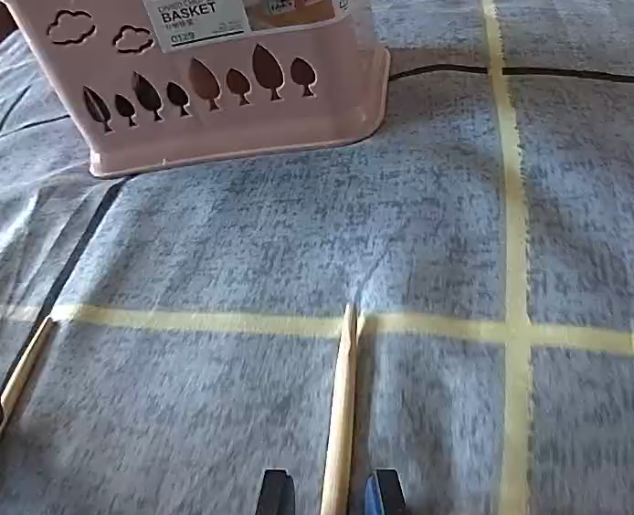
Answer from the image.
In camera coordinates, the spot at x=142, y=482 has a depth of 14.0 cm.
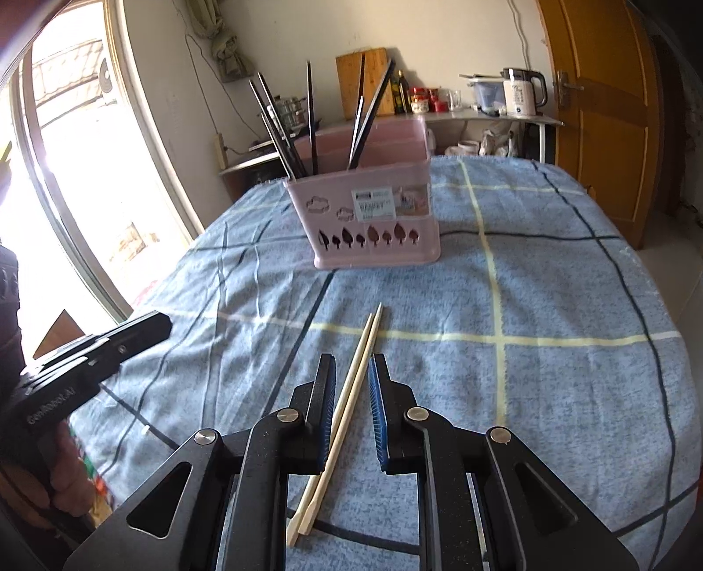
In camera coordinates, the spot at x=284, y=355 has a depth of 23.1 cm.
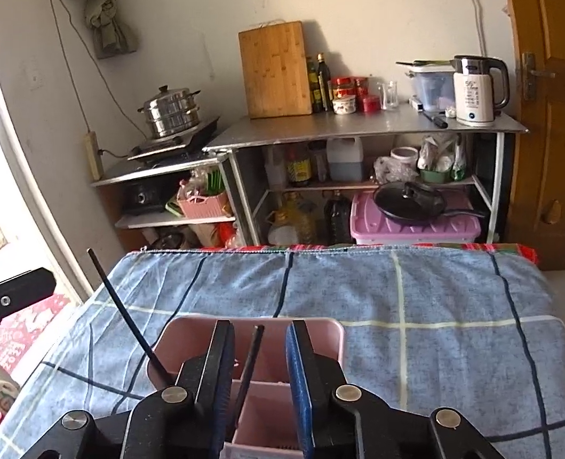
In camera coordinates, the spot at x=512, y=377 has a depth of 27.0 cm.
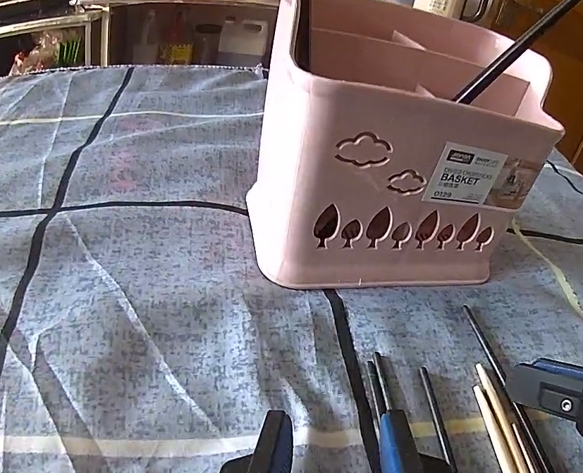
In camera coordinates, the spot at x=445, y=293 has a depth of 23.4 cm.
